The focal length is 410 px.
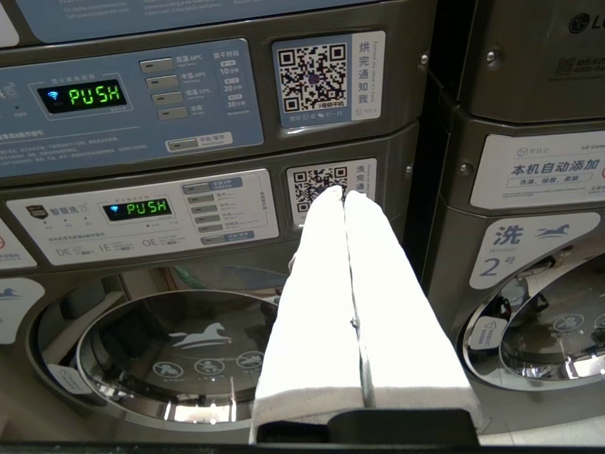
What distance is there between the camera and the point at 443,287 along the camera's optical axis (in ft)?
2.177

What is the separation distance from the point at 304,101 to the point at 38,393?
82.0cm

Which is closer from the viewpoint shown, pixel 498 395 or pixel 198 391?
pixel 198 391

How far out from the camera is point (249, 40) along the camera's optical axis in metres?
0.354

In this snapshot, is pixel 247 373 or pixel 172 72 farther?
pixel 247 373

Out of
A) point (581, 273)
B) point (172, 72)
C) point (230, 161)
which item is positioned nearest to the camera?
point (172, 72)

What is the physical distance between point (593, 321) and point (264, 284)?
0.632 meters

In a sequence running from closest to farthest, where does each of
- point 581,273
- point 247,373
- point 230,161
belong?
point 230,161
point 581,273
point 247,373

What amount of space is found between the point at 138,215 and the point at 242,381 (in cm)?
46.5

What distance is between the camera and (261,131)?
1.364ft

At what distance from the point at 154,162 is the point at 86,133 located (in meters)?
0.066

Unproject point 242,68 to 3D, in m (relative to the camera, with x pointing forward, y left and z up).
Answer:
(0.368, 0.053, 0.140)

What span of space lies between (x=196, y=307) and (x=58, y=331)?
226 mm

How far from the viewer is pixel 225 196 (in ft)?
1.532

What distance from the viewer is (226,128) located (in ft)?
1.336

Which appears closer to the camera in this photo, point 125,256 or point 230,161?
point 230,161

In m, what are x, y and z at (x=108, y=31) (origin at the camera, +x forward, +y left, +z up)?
(0.335, 0.156, 0.157)

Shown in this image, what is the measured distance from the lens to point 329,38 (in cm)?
36.4

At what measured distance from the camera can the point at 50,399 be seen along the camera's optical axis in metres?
0.854

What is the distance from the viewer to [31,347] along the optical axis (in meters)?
0.673

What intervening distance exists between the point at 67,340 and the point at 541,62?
75.4cm

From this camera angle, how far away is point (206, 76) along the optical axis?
1.208ft

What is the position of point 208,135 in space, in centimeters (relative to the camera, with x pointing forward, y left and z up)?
(41.0, 9.2, 9.0)
